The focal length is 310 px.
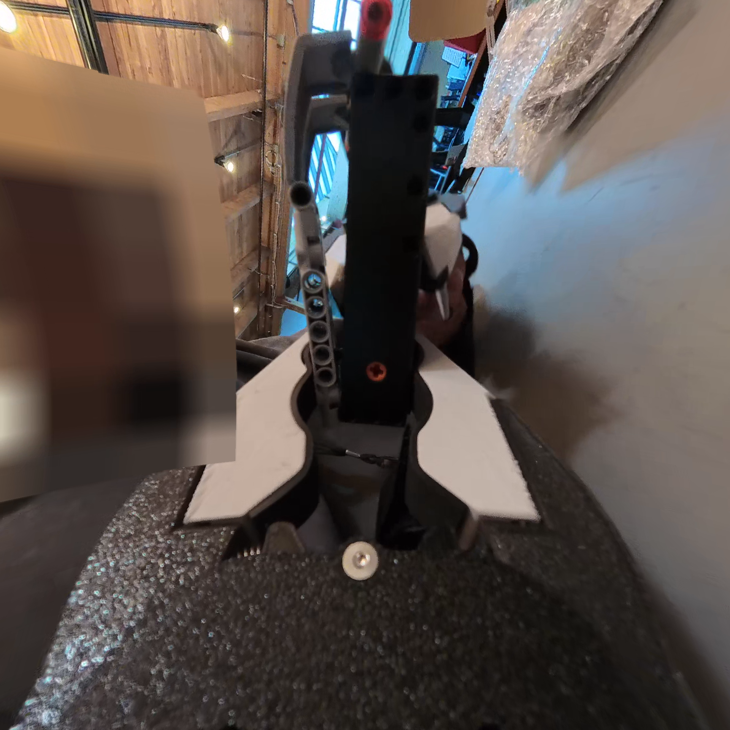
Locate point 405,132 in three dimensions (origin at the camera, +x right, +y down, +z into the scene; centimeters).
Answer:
(1.1, -6.4, 8.4)

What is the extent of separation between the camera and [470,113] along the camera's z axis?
2.57 meters

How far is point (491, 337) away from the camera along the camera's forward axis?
0.830 ft

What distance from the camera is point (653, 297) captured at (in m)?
0.12

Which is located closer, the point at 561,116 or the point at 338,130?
the point at 338,130

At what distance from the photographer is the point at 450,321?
24.3 cm

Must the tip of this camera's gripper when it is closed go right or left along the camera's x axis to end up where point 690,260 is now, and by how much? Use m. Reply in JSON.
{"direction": "right", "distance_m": 0.117}

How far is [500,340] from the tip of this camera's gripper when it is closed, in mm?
134

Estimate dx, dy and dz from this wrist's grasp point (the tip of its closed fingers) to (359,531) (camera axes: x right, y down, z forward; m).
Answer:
(-0.004, 0.160, 0.114)

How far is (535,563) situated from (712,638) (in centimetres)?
5.7

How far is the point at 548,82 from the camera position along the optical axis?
0.737 ft

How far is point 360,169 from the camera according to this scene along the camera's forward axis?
86mm

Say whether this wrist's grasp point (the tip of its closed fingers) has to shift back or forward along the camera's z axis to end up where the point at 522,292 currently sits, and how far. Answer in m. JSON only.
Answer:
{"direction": "forward", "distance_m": 0.075}

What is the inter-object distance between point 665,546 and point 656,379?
0.172 feet

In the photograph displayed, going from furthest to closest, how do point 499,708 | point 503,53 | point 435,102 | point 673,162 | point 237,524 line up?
1. point 503,53
2. point 673,162
3. point 435,102
4. point 237,524
5. point 499,708

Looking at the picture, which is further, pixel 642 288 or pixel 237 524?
pixel 642 288

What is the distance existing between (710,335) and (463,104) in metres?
3.22

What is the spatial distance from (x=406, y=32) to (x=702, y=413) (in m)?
7.18

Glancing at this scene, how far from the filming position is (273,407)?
0.293ft

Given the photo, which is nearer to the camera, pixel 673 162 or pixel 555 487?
pixel 555 487

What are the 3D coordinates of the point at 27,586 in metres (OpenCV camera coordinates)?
(-0.230, 0.150, 0.208)

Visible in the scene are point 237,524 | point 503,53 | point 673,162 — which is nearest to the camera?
point 237,524

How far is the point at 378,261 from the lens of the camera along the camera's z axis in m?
0.09

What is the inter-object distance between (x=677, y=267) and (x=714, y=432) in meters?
0.07

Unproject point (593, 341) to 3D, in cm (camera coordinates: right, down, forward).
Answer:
(10.4, -1.0, 14.0)

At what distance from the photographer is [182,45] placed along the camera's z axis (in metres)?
2.98

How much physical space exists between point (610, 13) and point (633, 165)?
11.1 centimetres
